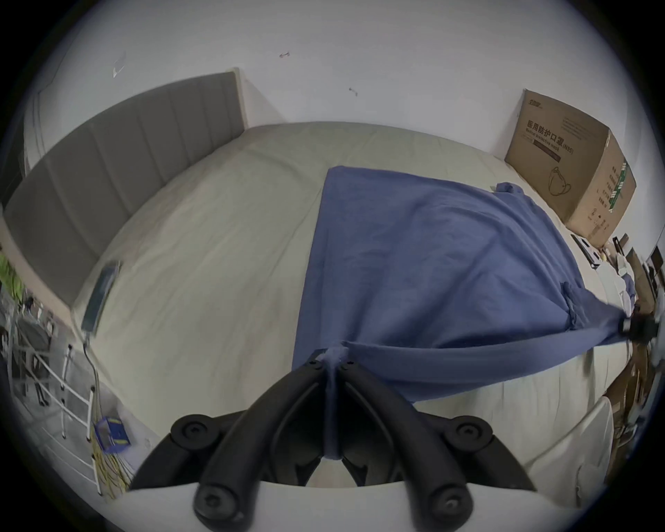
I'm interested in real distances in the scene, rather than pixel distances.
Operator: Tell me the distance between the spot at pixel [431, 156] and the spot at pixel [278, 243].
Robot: 583 millimetres.
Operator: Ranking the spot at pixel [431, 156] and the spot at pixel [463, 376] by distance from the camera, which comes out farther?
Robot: The spot at pixel [431, 156].
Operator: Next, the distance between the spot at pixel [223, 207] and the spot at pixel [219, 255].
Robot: 133 millimetres.
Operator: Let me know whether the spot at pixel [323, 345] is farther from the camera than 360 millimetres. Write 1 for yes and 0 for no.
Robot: 0
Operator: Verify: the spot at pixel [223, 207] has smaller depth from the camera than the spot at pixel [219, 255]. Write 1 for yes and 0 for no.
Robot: 0
